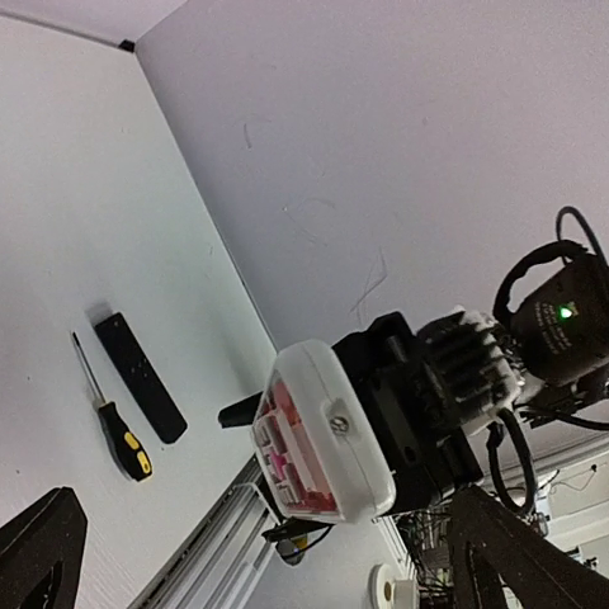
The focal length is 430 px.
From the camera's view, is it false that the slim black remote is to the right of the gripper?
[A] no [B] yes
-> [B]
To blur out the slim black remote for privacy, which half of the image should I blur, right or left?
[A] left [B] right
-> [A]
